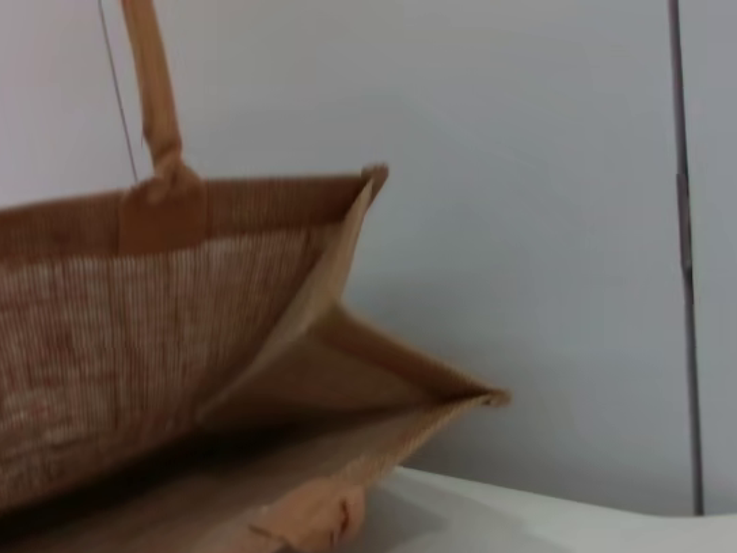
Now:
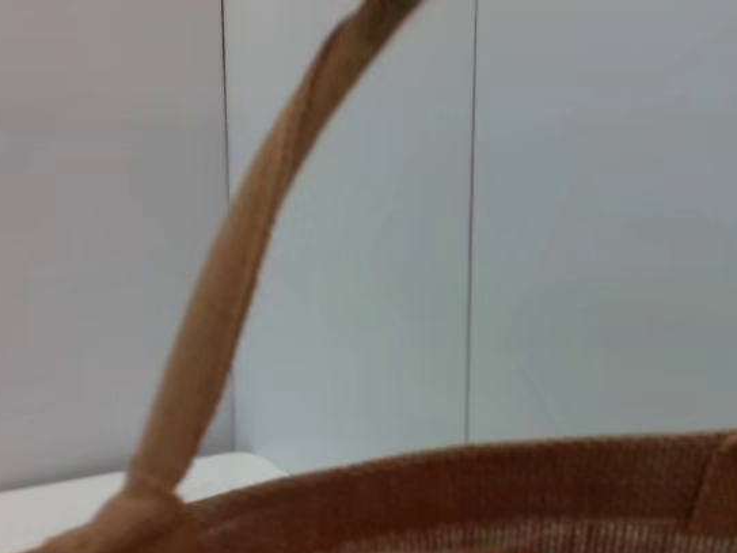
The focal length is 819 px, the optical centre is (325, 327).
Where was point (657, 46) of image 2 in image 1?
out of view
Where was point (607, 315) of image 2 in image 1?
[231, 131]
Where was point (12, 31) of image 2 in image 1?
out of view
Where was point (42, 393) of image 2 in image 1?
out of view
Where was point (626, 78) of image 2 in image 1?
out of view
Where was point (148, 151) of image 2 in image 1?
out of view
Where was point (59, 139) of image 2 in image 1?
out of view
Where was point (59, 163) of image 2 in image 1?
out of view
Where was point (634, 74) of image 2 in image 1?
out of view
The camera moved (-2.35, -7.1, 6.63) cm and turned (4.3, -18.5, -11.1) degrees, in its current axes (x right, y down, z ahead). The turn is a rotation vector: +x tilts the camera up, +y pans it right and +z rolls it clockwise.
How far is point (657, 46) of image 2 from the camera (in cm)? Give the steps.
Match in image 1: out of view, so can't triangulate
Estimated depth ≈ 41.1 cm
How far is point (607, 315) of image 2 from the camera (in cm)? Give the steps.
Match in image 1: (231, 131)
Lens distortion: small
Without the rotation = (231, 131) rotated by (-4.3, 18.5, 11.1) degrees = (531, 203)
Parallax in y = 203 − 315 = -112 px
Pixels from centre = 203 − 327 = -124 px
Depth = (focal length × move down − pixels from centre × move ahead) / parallax = (819 × (-7.1) − (-124) × 6.63) / (-112) = (-5814.9 − (-822.12)) / (-112) = -4992.78 / (-112) = 44.6 cm
